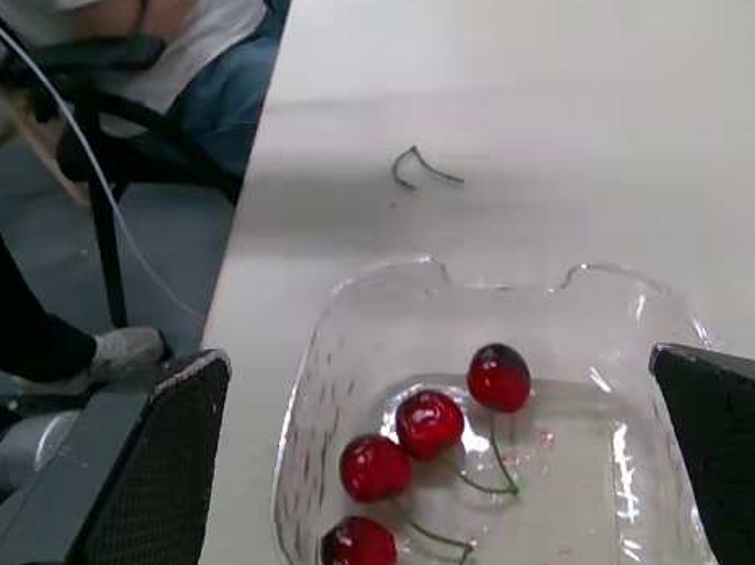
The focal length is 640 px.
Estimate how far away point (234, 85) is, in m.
1.020
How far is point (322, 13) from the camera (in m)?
0.584
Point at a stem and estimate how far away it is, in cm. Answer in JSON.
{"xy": [468, 549], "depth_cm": 26.8}
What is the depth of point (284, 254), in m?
0.396
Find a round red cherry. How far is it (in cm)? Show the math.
Position in the image: (500, 375)
Endpoints: (499, 345), (499, 411)
Apparent size = 411 − 345 = 66 px
True size ≈ 3.1 cm
Distance = focal length × true size / apparent size = 640 × 3.1 / 66 = 30.1 cm
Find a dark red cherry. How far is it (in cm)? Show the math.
Position in the image: (374, 465)
Endpoints: (340, 476), (409, 457)
Apparent size = √((409 − 340)² + (476 − 457)²) = 72 px
True size ≈ 3.1 cm
Distance = focal length × true size / apparent size = 640 × 3.1 / 72 = 27.6 cm
